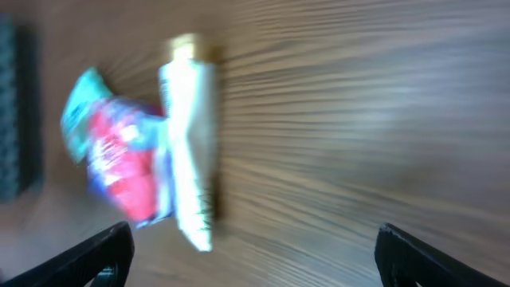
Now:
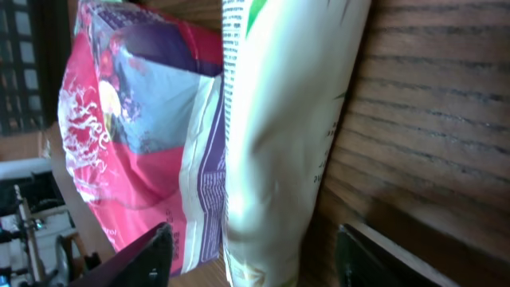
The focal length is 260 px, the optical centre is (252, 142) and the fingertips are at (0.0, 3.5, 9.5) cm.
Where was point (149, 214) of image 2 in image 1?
[147, 178]
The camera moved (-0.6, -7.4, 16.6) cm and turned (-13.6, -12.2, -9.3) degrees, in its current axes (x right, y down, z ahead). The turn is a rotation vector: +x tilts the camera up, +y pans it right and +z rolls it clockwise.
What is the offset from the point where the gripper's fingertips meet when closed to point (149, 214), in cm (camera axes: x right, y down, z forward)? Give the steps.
Match in image 1: (147, 178)
Lens distortion: small
With the camera's turn undone = (147, 178) rotated by (13.6, 12.2, 9.3) degrees = (208, 104)
Parallax in y = 104 - 214 = -110 px
Pixels from centre = 104 - 142 = -38 px
Depth = (focal length × move down - pixels from centre × move ahead) / parallax = (260 × (-7.4) - (-38) × 16.6) / (-110) = (-1924 - (-630.8)) / (-110) = -1293.2 / (-110) = 11.8 cm
Right of the camera = (x - centre x) × depth / focal length = (149 - 252) × 11.8 / 260 = -4.7 cm
Down from the camera = (y - centre y) × depth / focal length = (214 - 142) × 11.8 / 260 = 3.3 cm
Offset = (right, down, depth) - fingertips = (-4.7, 3.3, 11.8) - (0.0, 3.5, 9.5) = (-4.7, -0.2, 2.3) cm
Between the fingers? no
